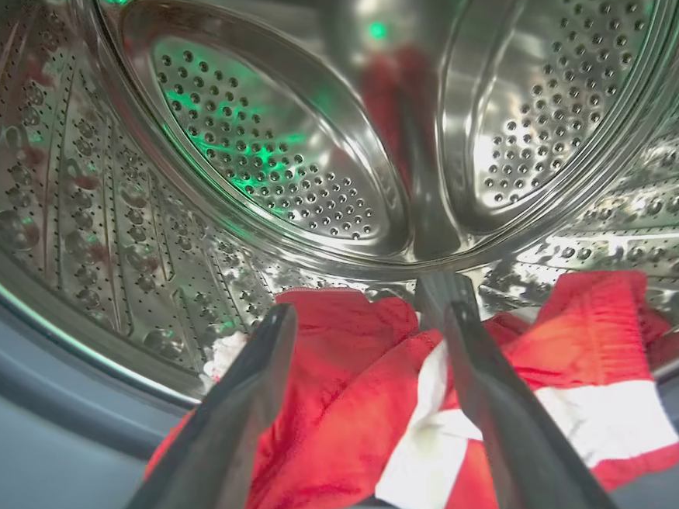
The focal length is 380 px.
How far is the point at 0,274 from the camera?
0.168 meters

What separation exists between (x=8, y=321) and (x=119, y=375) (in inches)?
1.86

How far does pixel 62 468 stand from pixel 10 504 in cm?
1.7

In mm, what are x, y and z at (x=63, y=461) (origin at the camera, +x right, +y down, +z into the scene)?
(-99, 74, 134)

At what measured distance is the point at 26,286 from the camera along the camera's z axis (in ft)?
0.572

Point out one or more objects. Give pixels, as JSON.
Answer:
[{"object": "steel drum", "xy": [260, 135]}]

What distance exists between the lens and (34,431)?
136mm

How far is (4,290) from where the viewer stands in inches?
6.47

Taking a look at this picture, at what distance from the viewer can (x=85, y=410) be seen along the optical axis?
0.151 metres

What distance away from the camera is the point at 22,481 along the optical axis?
0.407 feet

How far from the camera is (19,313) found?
16.3 centimetres

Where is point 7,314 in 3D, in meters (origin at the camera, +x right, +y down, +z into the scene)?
(-0.136, 0.025, 0.159)

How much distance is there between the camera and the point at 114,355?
0.585 feet
